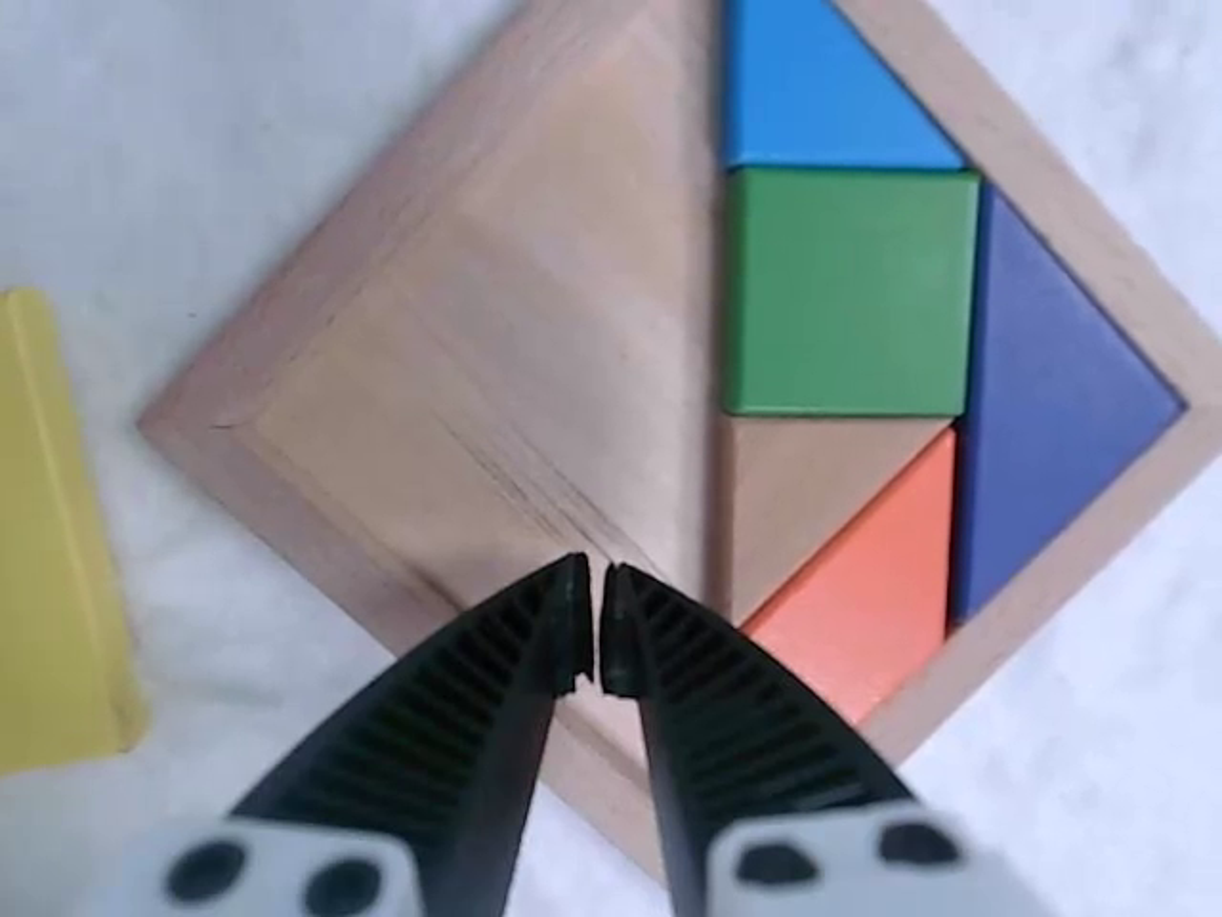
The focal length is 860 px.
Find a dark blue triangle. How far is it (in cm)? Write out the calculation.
Pixel: (1060, 402)
Edge pixels: (966, 403), (1176, 421)
Size in the image = sqrt((1176 - 966)**2 + (421 - 403)**2) = 211 px
True size ~ 3.3 cm
Depth = focal length * true size / size in the image = 860 * 3.3 / 211 = 13.5 cm
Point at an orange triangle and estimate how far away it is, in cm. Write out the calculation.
Pixel: (860, 593)
Edge pixels: (844, 528), (945, 632)
Size in the image = sqrt((945 - 844)**2 + (632 - 528)**2) = 145 px
True size ~ 2.3 cm
Depth = focal length * true size / size in the image = 860 * 2.3 / 145 = 13.6 cm
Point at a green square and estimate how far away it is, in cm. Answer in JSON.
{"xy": [844, 287], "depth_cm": 12.5}
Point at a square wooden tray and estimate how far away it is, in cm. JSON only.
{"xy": [401, 344], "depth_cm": 12.8}
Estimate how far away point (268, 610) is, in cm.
13.4
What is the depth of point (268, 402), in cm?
12.8
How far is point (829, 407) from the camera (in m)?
0.127
